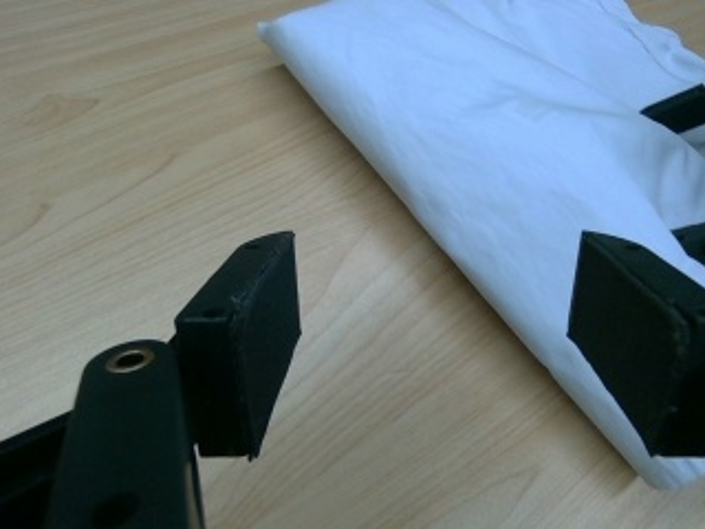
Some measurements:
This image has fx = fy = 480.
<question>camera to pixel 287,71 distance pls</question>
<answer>About 311 mm from the camera.</answer>
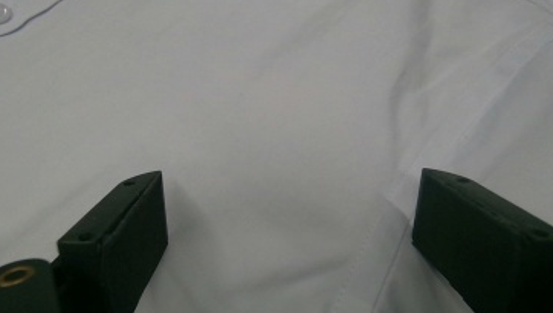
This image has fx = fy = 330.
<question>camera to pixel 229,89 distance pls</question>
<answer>About 132 mm from the camera.</answer>
